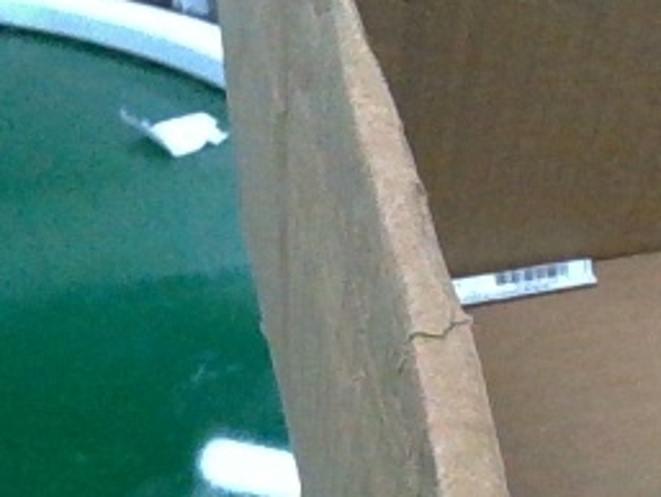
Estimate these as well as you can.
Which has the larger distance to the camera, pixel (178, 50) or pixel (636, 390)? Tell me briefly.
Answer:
The farther one is pixel (178, 50).
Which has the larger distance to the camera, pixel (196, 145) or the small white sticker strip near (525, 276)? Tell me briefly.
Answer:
The farther one is pixel (196, 145).
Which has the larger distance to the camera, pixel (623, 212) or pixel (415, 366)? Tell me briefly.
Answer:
The farther one is pixel (623, 212).
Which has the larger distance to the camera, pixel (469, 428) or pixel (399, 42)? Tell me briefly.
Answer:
The farther one is pixel (399, 42).
